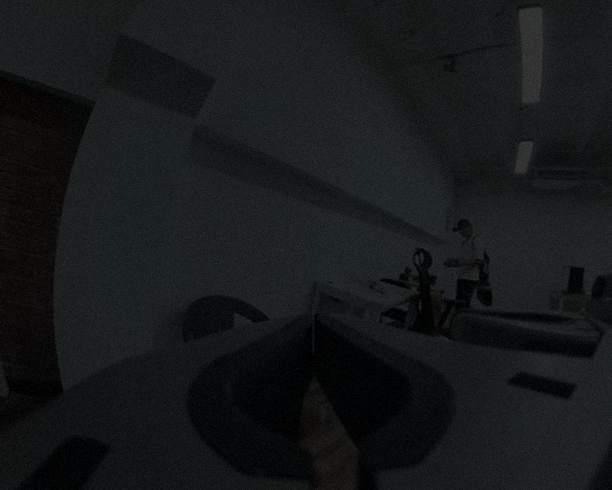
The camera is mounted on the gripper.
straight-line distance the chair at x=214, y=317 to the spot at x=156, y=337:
0.34m
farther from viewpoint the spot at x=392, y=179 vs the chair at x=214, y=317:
the spot at x=392, y=179
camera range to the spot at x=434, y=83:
1.94m
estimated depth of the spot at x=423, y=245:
3.60m
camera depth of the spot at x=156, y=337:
1.03m
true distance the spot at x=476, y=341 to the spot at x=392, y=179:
2.35m
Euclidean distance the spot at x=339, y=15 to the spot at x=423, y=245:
3.58m
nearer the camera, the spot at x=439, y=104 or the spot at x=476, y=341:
the spot at x=476, y=341
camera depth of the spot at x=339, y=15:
1.31m
